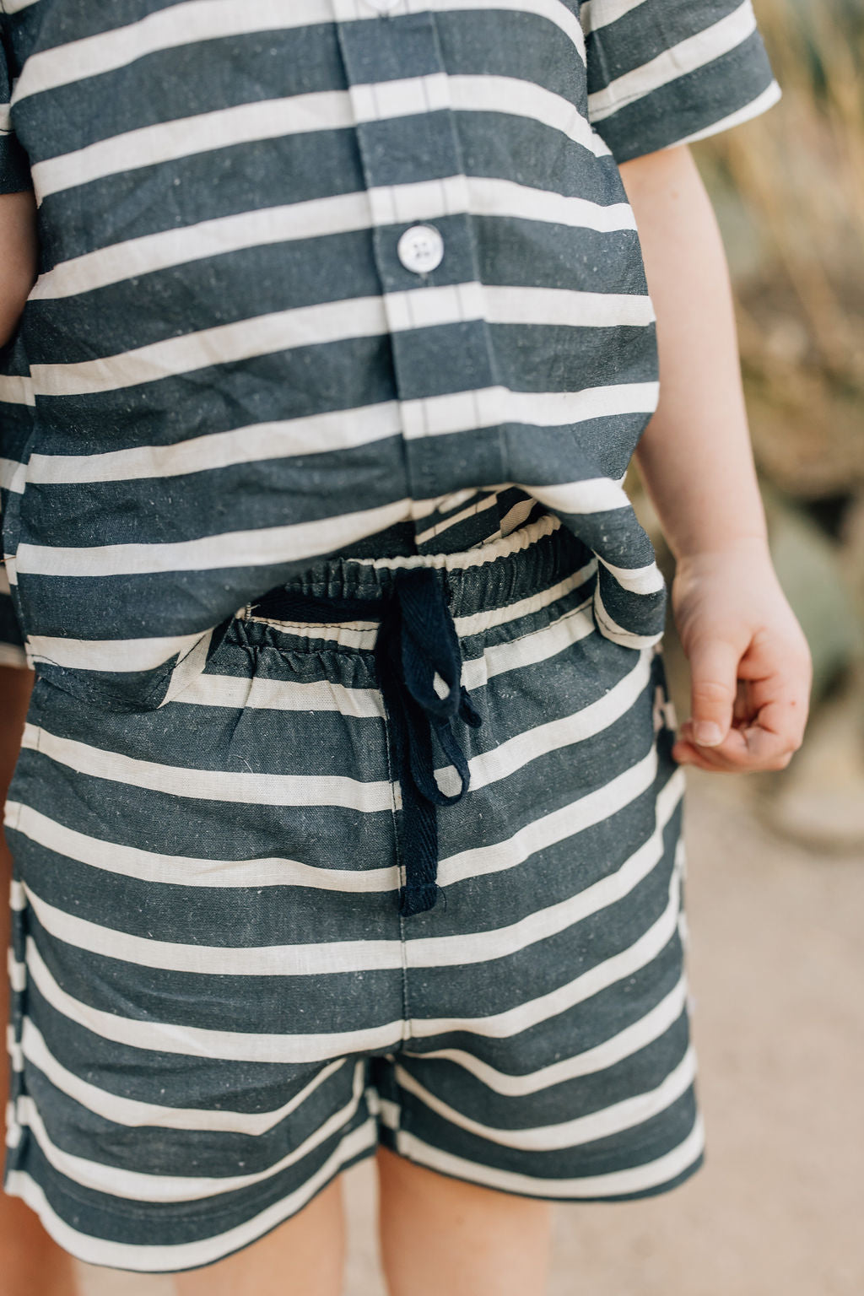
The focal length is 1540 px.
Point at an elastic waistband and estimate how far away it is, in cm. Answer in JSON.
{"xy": [459, 575], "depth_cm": 58.0}
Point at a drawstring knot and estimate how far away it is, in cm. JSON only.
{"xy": [423, 718], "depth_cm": 56.8}
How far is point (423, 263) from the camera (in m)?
0.496
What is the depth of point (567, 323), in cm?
53.7
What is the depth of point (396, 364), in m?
0.494
